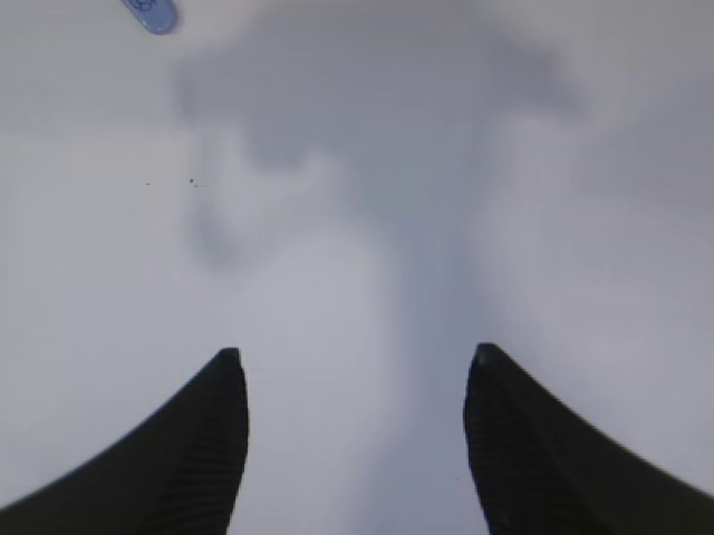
The point at (538, 120) has a depth from the camera of 24.5 centimeters.
The distance between the lens and the point at (320, 126) is 24.2 centimeters.
The point at (111, 332) has a depth from the camera of 25.8 centimeters.
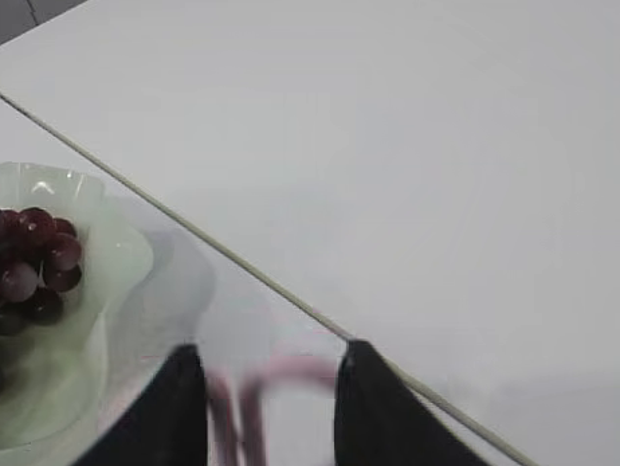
The point at (144, 173) has a depth from the camera of 42.6 centimeters.
The distance between the lens and the point at (30, 416) is 30.2 centimeters.
The point at (363, 138) has a depth from the camera of 41.1 centimeters.
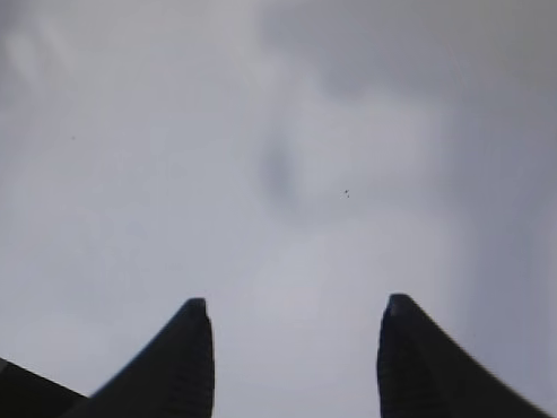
The point at (533, 358) has a depth from the camera of 30.6 centimeters.
The distance between the lens and the point at (551, 351) is 30.4 centimeters.
The point at (160, 79) has a depth from the camera of 31.3 centimeters.
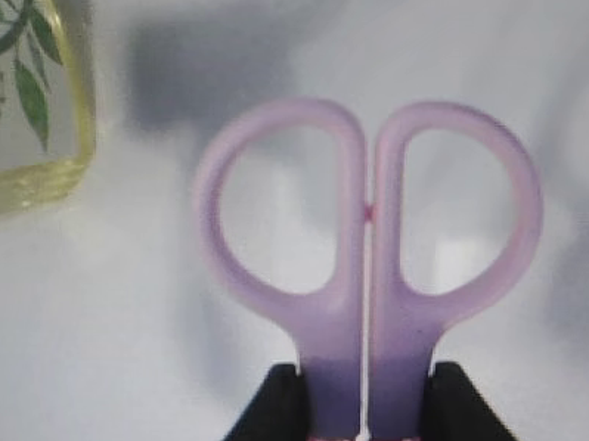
The point at (83, 298) has a depth from the camera of 19.6 centimeters.
The distance between the lens and the point at (34, 394) is 20.4 centimeters.
The point at (542, 216) has a depth from the camera of 15.4 centimeters.
